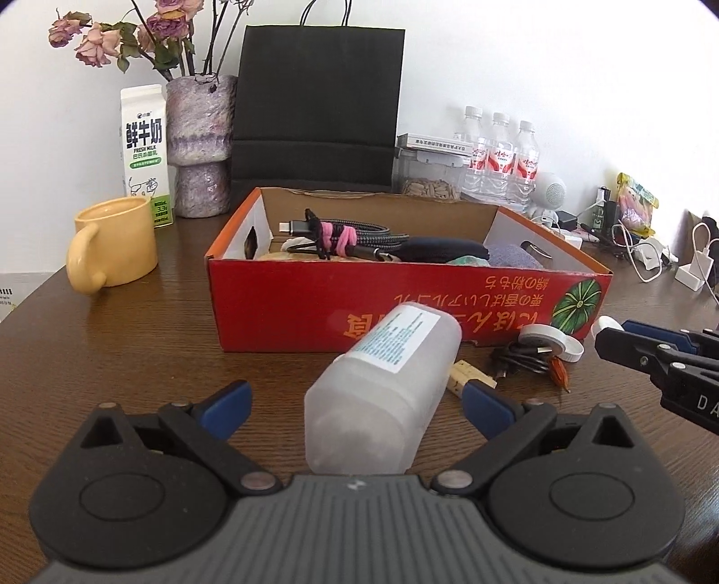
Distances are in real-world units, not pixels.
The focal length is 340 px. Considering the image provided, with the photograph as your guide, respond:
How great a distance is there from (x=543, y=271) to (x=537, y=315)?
41mm

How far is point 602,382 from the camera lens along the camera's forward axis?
0.220 m

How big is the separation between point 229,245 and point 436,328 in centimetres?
15.8

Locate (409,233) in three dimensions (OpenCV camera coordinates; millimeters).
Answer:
(70, -89, 438)

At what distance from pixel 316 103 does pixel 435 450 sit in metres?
0.487

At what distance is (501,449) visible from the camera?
68 mm

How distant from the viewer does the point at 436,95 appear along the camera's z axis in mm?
545

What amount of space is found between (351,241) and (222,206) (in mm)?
386

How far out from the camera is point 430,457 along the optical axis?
163 mm

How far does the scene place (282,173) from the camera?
493 millimetres

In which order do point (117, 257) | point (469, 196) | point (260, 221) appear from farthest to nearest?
point (469, 196)
point (260, 221)
point (117, 257)

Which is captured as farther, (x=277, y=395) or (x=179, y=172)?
(x=179, y=172)

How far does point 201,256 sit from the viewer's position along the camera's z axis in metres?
0.371

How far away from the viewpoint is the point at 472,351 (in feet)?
0.809

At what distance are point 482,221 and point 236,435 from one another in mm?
411

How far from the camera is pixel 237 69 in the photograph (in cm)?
47.7

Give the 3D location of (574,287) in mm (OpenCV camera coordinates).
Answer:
(179, -11, 235)

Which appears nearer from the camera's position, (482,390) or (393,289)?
(482,390)

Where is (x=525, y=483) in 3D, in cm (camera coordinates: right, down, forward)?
(3.3, 3.6, 5.3)

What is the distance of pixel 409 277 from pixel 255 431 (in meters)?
0.130

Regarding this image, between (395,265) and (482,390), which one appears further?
(395,265)

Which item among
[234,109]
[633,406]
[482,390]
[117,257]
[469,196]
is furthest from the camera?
[469,196]

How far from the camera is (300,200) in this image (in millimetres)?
396
